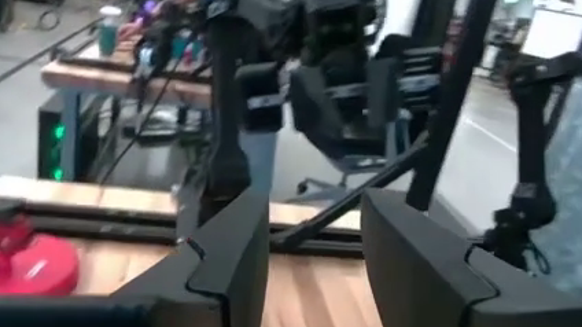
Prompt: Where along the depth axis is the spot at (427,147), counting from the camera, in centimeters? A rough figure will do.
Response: The depth is 78 cm.

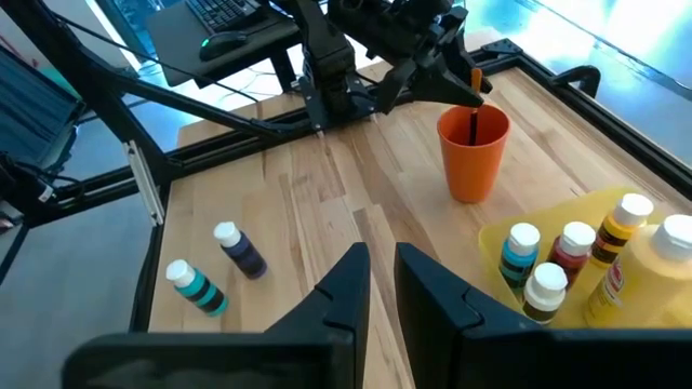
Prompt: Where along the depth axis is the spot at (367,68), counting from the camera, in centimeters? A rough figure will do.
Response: The depth is 81 cm.

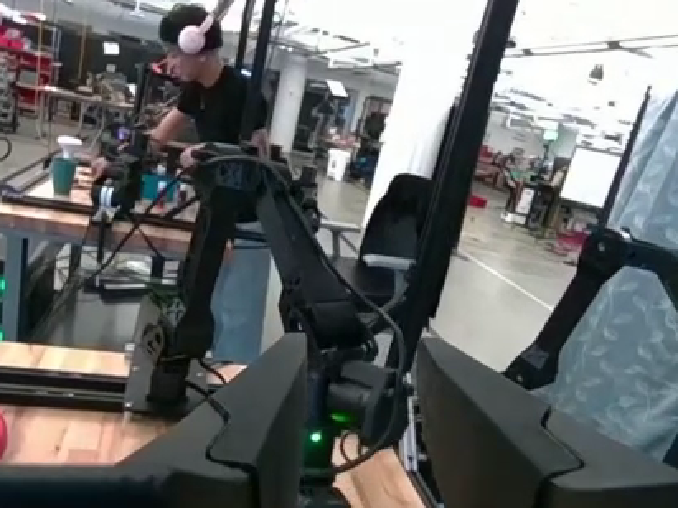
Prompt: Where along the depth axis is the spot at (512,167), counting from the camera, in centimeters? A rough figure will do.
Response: The depth is 549 cm.

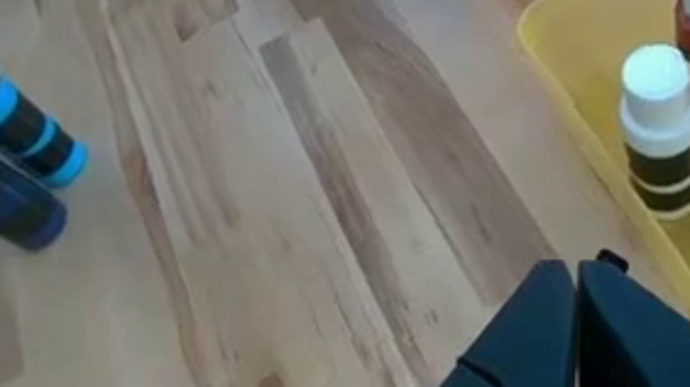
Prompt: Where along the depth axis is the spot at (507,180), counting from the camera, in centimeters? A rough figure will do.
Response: The depth is 41 cm.

